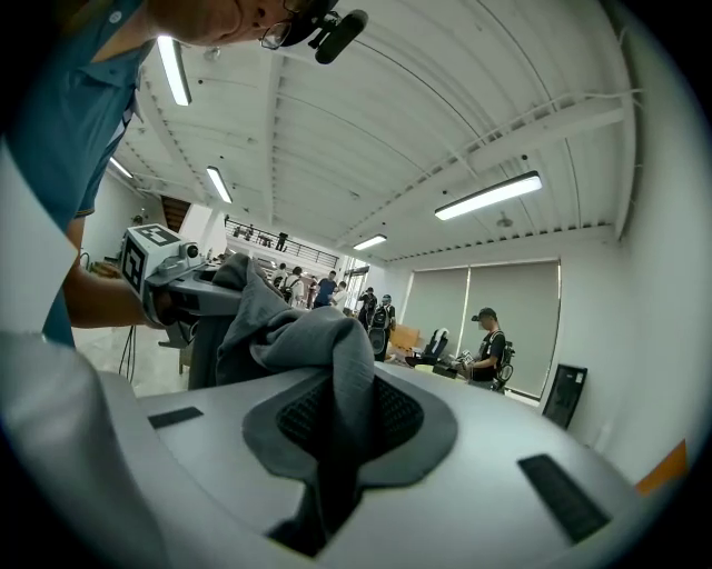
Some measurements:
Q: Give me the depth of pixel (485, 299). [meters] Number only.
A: 2.743
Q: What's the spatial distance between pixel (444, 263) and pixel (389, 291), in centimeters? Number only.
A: 197.9
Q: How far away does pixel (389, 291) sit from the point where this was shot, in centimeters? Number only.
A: 518.5
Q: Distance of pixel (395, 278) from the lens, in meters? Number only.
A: 5.108
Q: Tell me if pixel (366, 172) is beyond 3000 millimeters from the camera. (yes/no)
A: No.
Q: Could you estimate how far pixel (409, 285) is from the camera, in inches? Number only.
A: 180.0
